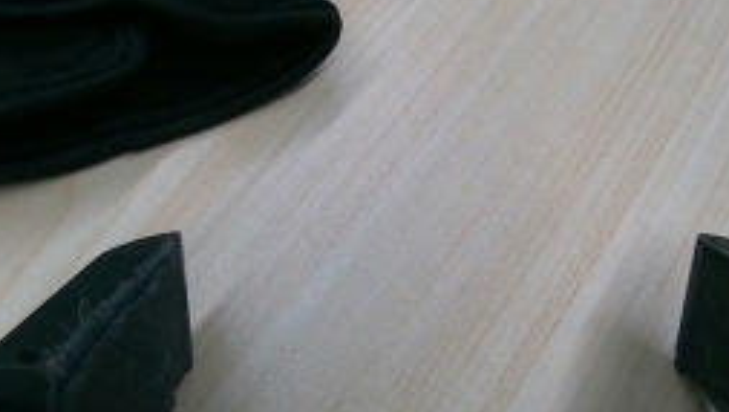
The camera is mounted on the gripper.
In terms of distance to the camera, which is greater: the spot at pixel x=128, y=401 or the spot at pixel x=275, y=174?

the spot at pixel x=275, y=174

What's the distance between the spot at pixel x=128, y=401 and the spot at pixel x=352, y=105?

7.5 cm

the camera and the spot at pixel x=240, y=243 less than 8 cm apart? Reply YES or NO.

NO

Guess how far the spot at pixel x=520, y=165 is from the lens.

12.0 cm

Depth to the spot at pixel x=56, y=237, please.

11.4 cm

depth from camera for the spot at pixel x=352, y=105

12.8 cm

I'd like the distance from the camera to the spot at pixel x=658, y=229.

11.3 cm

